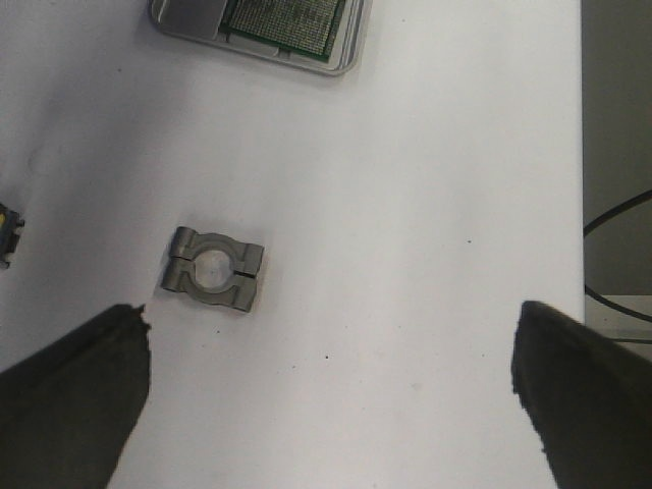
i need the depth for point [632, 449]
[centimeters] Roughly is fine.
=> 7 centimeters
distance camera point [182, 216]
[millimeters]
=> 307 millimeters
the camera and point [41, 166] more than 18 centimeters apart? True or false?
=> True
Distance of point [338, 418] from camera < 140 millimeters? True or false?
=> False
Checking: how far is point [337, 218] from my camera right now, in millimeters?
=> 323 millimeters
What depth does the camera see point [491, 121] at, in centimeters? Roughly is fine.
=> 36 centimeters
